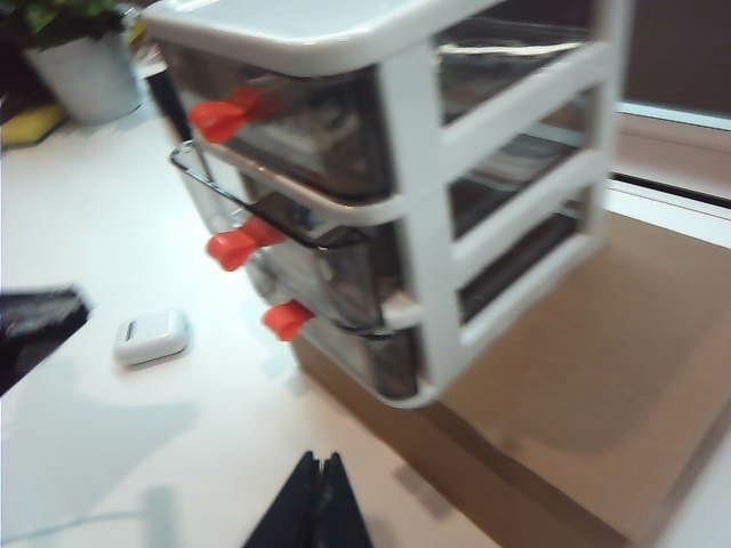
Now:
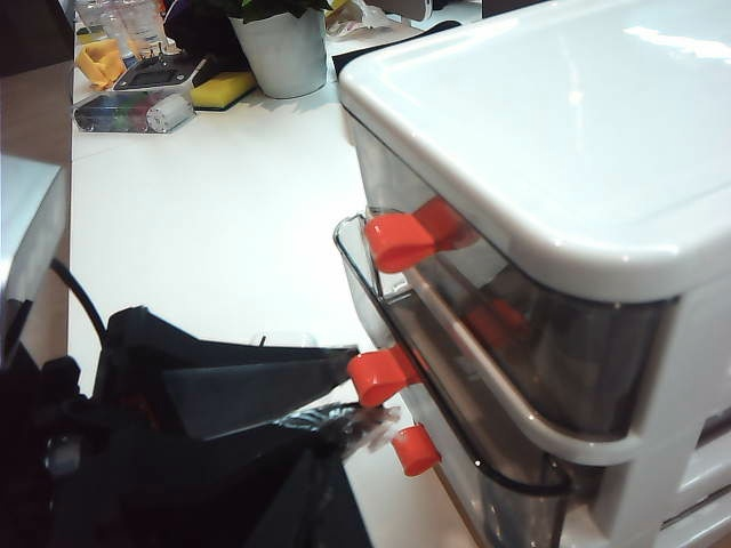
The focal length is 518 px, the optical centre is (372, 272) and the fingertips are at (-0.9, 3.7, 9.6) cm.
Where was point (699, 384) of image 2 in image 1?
[426, 146]
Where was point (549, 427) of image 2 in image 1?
[348, 206]
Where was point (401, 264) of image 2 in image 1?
[224, 134]
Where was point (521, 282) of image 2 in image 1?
[297, 94]
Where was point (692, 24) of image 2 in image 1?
out of view
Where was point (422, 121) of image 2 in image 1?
[215, 15]
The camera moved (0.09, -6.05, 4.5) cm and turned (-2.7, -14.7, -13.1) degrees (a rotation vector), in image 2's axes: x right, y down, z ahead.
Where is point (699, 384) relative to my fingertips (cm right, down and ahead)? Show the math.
Match in image 1: (426, 146)
Lens distortion: small
Corrected for the turn = (426, 146) rotated by (2.7, 14.7, 13.1) degrees = (601, 143)
Parallax in y = 143 - 384 = -241 px
Pixels from centre = 143 - 272 = -129 px
Depth = (focal length × move down - pixels from centre × move ahead) / parallax = (518 × (-6.05) - (-129) × 4.5) / (-241) = (-3133.9 - (-580.5)) / (-241) = -2553.4 / (-241) = 10.6 cm
Right of the camera = (x - centre x) × depth / focal length = (699 - 372) × 10.6 / 518 = 6.7 cm
Down from the camera = (y - centre y) × depth / focal length = (384 - 272) × 10.6 / 518 = 2.3 cm
Offset = (right, down, depth) - fingertips = (6.7, 2.3, 10.6) - (-0.9, 3.7, 9.6) = (7.6, -1.4, 1.0) cm
Is that point where the fingertips would close? no
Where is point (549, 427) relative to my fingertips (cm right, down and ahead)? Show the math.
Match in image 1: (348, 206)
Lens distortion: small
Corrected for the turn = (348, 206) rotated by (2.7, 14.7, 13.1) degrees = (501, 191)
Parallax in y = 191 - 427 = -236 px
Pixels from centre = 191 - 272 = -81 px
Depth = (focal length × move down - pixels from centre × move ahead) / parallax = (518 × (-6.05) - (-81) × 4.5) / (-236) = (-3133.9 - (-364.5)) / (-236) = -2769.4 / (-236) = 11.7 cm
Right of the camera = (x - centre x) × depth / focal length = (549 - 372) × 11.7 / 518 = 4.0 cm
Down from the camera = (y - centre y) × depth / focal length = (427 - 272) × 11.7 / 518 = 3.5 cm
Offset = (right, down, depth) - fingertips = (4.0, 3.5, 11.7) - (-0.9, 3.7, 9.6) = (4.9, -0.2, 2.1) cm
Is that point where the fingertips would close? no
